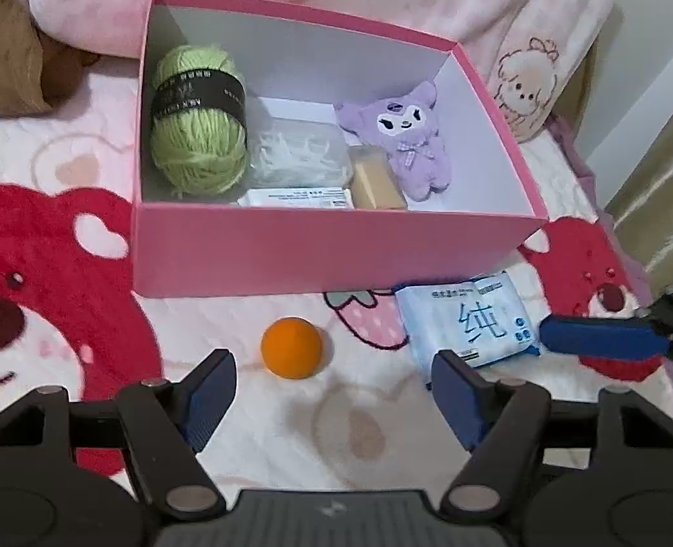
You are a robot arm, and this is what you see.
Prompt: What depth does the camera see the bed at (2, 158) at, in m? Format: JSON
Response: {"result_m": 0.299}

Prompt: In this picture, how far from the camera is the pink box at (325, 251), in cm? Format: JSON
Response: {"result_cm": 30.0}

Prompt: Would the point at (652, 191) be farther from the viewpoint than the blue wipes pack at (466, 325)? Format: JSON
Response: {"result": true}

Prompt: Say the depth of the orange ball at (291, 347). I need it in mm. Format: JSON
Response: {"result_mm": 291}

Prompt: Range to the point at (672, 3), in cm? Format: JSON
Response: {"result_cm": 66.7}

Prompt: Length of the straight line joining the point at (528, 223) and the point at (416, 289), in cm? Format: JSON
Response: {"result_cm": 10.2}

